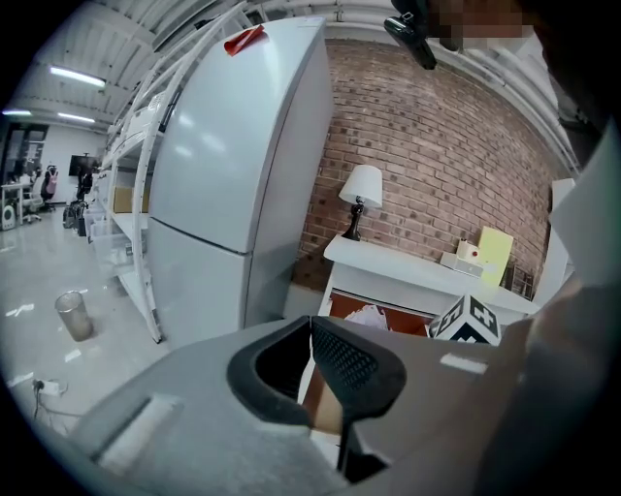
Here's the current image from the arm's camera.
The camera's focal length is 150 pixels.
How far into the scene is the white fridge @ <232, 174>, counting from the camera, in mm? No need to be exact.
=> 280 millimeters.
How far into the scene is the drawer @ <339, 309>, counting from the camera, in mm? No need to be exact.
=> 374 millimeters.
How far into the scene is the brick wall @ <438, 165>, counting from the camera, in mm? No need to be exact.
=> 650 millimeters.
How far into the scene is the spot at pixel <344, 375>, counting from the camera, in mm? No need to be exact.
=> 68 millimeters.
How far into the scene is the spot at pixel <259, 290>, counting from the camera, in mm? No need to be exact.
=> 441 millimeters.
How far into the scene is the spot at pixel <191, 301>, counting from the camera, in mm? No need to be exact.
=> 373 millimeters.
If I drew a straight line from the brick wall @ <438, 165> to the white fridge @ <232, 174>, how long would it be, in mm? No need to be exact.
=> 1062 millimeters.
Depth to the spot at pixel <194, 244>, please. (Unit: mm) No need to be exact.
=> 327 millimeters.
